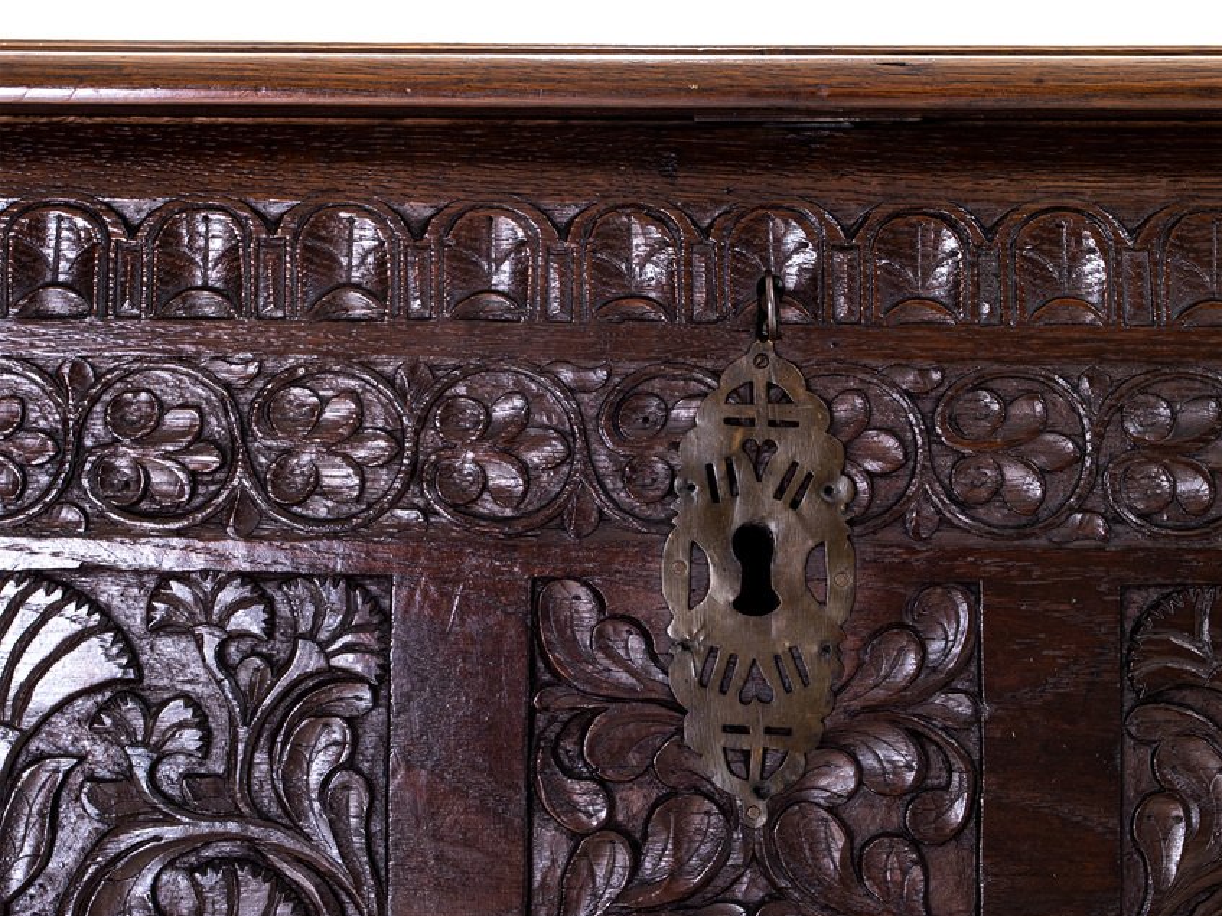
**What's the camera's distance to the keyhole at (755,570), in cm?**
65.7 cm

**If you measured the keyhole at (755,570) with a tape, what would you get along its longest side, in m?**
0.035 m

